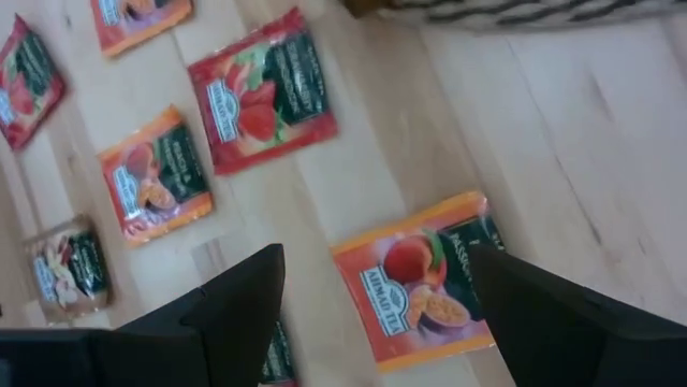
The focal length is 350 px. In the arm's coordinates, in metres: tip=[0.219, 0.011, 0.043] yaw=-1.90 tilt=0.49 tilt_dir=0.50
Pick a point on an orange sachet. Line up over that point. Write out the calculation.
Orange sachet: at (422, 282)
Spot straight below the gripper: (411, 232)
Error right in the picture ≈ 0.005 m
Error up in the picture ≈ -0.021 m
Picture right, in the arm's axes = (cos(yaw), sin(yaw)) = (cos(-1.90), sin(-1.90)) = (-0.323, -0.946)
Picture up, in the arm's axes = (-sin(yaw), cos(yaw)) = (0.946, -0.323)
Move = error right × picture right + error up × picture up = 0.005 × (-0.323, -0.946) + (-0.021) × (0.946, -0.323) = (-0.021, 0.002) m
Target = tip + move = (0.219, 0.011) + (-0.021, 0.002) = (0.198, 0.013) m
Length of the move = √((-0.021)² + 0.002²) = 0.021 m
Already lined up (within 0.02 m)? 0.021 ≥ 0.02, so no
